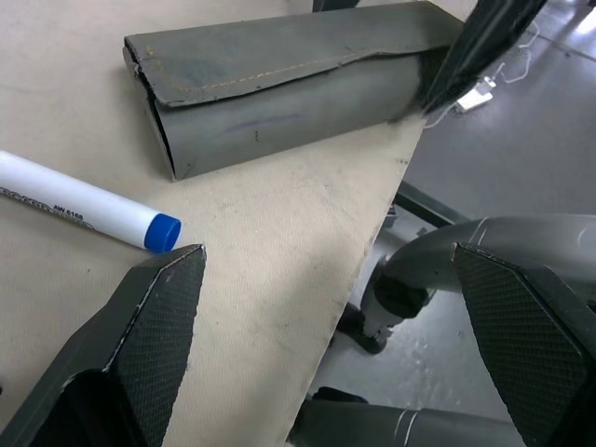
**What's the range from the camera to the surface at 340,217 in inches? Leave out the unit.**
5.8

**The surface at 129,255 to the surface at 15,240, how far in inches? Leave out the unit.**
1.4

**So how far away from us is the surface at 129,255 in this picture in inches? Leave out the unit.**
4.8

